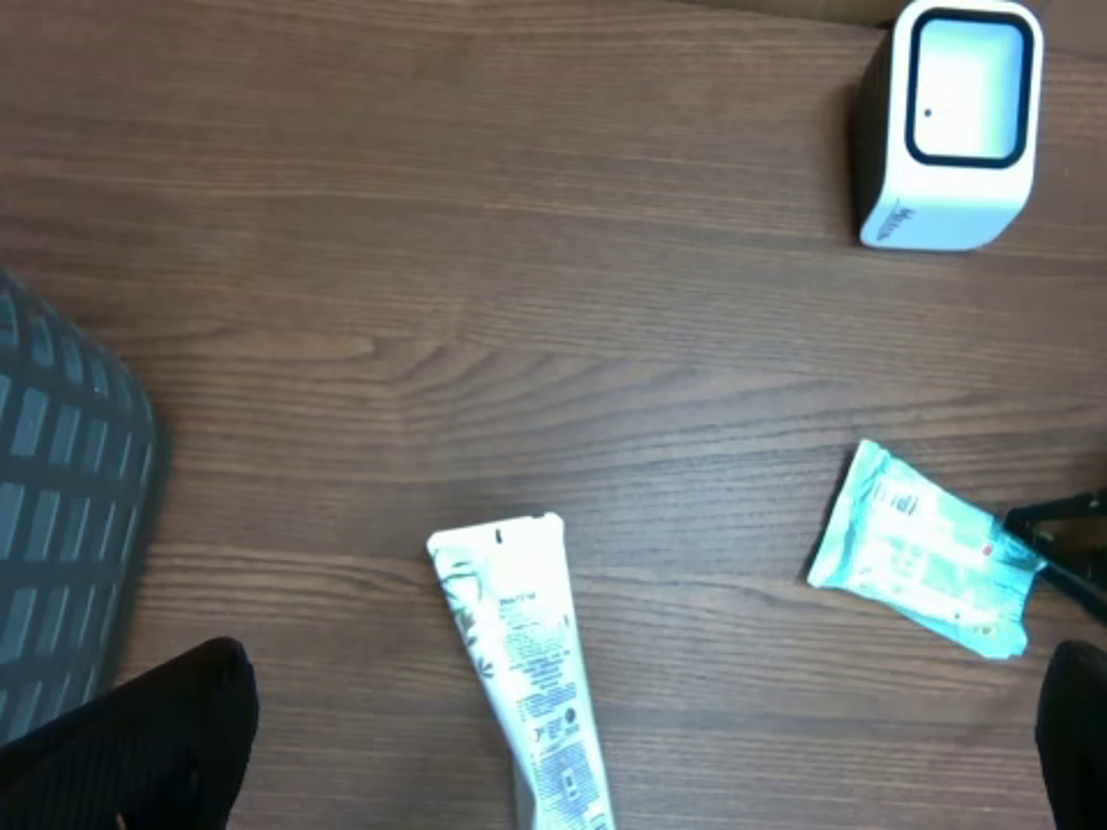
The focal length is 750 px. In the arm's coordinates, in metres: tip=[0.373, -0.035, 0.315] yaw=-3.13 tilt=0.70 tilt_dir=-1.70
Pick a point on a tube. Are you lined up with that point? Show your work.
Tube: pixel (496, 561)
Spot straight below the gripper: (560, 618)
Error right in the image ≈ -0.034 m
Error up in the image ≈ 0.028 m
Image right, in the arm's axes = (cos(yaw), sin(yaw)) = (cos(-3.13), sin(-3.13)) = (-1.000, -0.012)
Image up, in the arm's axes = (-sin(yaw), cos(yaw)) = (0.012, -1.000)
Move = error right × image right + error up × image up = -0.034 × (-1.000, -0.012) + 0.028 × (0.012, -1.000) = (0.034, -0.028) m
New position = tip + move = (0.373, -0.035) + (0.034, -0.028) = (0.407, -0.063) m
Distance to move = √(0.034² + (-0.028)²) = 0.044 m
Lined up (within 0.02 m)? 0.044 ≥ 0.02, so no
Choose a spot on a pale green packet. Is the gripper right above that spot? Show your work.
Pale green packet: pixel (916, 552)
Spot straight below the gripper: (560, 618)
Error right in the image ≈ 0.202 m
Error up in the image ≈ 0.039 m
Image right, in the arm's axes = (cos(yaw), sin(yaw)) = (cos(-3.13), sin(-3.13)) = (-1.000, -0.012)
Image up, in the arm's axes = (-sin(yaw), cos(yaw)) = (0.012, -1.000)
Move = error right × image right + error up × image up = 0.202 × (-1.000, -0.012) + 0.039 × (0.012, -1.000) = (-0.202, -0.041) m
New position = tip + move = (0.373, -0.035) + (-0.202, -0.041) = (0.171, -0.076) m
Distance to move = √((-0.202)² + (-0.041)²) = 0.206 m
Lined up (within 0.02 m)? 0.206 ≥ 0.02, so no
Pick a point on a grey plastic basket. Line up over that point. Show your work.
Grey plastic basket: pixel (28, 446)
Spot straight below the gripper: (560, 618)
Error right in the image ≈ -0.196 m
Error up in the image ≈ 0.060 m
Image right, in the arm's axes = (cos(yaw), sin(yaw)) = (cos(-3.13), sin(-3.13)) = (-1.000, -0.012)
Image up, in the arm's axes = (-sin(yaw), cos(yaw)) = (0.012, -1.000)
Move = error right × image right + error up × image up = -0.196 × (-1.000, -0.012) + 0.060 × (0.012, -1.000) = (0.197, -0.058) m
New position = tip + move = (0.373, -0.035) + (0.197, -0.058) = (0.570, -0.093) m
Distance to move = √(0.197² + (-0.058)²) = 0.205 m
Lined up before the move (within 0.02 m)? 0.205 ≥ 0.02, so no
